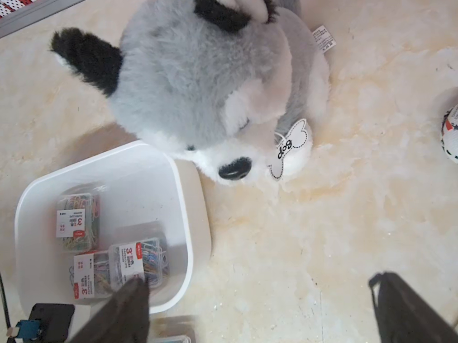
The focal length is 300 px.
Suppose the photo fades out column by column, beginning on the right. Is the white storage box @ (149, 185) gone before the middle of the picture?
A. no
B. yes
A
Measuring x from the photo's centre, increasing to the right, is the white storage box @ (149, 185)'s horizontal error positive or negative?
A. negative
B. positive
A
